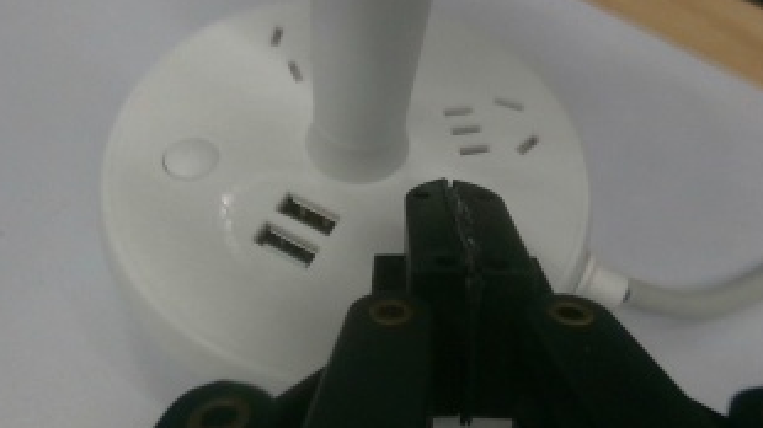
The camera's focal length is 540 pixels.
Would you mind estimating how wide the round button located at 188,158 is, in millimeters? 12
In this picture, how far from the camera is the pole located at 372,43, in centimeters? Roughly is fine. 8
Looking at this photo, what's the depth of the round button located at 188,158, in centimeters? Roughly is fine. 12
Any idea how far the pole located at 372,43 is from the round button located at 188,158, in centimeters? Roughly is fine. 6
